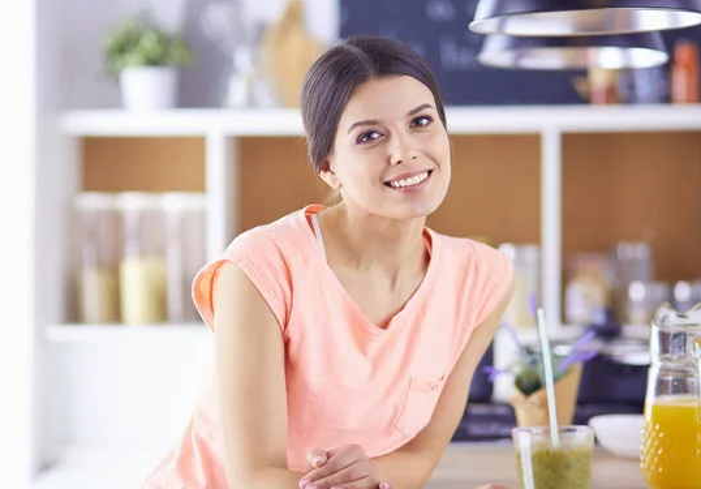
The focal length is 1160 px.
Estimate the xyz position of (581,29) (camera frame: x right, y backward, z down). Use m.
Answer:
(0.42, -2.08, -0.39)

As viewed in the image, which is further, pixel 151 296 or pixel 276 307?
pixel 151 296

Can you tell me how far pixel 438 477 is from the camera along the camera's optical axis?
71.0 inches

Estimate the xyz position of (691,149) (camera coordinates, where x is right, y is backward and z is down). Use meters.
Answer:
(1.19, -4.03, -0.33)

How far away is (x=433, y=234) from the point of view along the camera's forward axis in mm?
1873

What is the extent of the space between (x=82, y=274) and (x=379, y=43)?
2382 mm

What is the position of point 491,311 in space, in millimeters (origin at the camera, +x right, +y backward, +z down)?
(230, -1887, 108)

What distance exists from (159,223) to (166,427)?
2.32 ft

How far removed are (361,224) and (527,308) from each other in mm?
2141

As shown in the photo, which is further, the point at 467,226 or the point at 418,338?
the point at 467,226

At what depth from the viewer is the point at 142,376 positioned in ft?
13.2

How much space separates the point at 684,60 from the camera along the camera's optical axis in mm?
3792

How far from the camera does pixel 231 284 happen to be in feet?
5.41

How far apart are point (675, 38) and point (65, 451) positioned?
2.50 metres

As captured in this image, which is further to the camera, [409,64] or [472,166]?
[472,166]

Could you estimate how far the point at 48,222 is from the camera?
3831 millimetres

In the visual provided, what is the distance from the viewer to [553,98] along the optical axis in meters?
3.93

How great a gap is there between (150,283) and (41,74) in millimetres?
770

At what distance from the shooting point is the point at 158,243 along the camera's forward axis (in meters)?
3.91

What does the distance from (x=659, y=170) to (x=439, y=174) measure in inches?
98.7

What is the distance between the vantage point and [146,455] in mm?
3965
